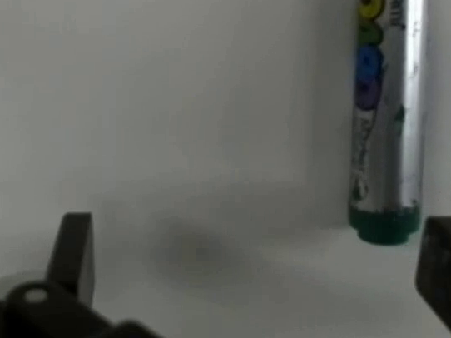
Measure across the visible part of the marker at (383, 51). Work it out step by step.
Actual size ≈ 1.7 cm
Edge pixels: (356, 50), (425, 54)
Apparent size = √((425 − 356)² + (54 − 50)²) = 69 px
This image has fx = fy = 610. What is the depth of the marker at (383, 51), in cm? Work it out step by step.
Depth = focal length × actual size ÷ apparent size = 610 × 1.7 ÷ 69 = 15.0 cm
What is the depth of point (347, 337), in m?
0.200
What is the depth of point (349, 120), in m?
0.181
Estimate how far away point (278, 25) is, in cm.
17.5
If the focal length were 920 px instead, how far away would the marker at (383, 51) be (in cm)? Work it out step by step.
Depth = focal length × actual size ÷ apparent size = 920 × 1.7 ÷ 69 = 22.7 cm
